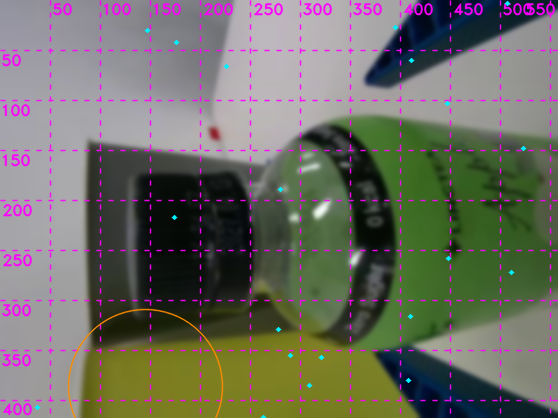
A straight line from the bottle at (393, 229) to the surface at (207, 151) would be twenty-four inches long.
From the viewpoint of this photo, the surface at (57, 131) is twenty-two inches away.
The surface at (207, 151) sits twenty-six inches from the camera.
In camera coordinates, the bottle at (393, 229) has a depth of four inches.
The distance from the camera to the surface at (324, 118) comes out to fifteen inches.
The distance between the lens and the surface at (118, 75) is twenty-seven inches.
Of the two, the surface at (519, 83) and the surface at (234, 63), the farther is the surface at (234, 63).
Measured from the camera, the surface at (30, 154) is twenty inches away.
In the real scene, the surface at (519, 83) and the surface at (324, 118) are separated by eight inches, point to point.
